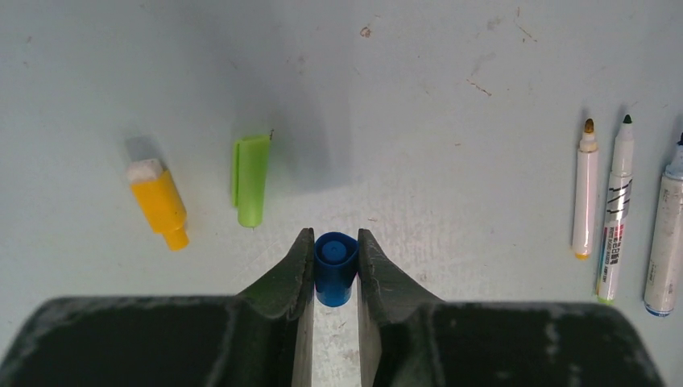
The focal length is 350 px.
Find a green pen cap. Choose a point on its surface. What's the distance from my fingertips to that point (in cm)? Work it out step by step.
Where the fingertips would meet: at (338, 235), depth ≈ 14.9 cm
Green pen cap: at (250, 149), depth ≈ 14.0 cm
Ahead = object depth − fingertip depth = 14.0 − 14.9 = -0.9 cm
Right of the fingertips ≈ -3.6 cm
Down from the fingertips ≈ -3.6 cm
Straight-line distance = √(ahead² + right² + down²) = √((-0.9)² + (-3.6)² + (-3.6)²) = 5.2 cm
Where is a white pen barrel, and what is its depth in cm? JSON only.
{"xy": [586, 167], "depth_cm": 17.7}
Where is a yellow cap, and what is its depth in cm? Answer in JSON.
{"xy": [176, 238], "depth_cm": 15.3}
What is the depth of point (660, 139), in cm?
18.3
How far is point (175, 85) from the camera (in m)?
0.133
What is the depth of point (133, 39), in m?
0.124
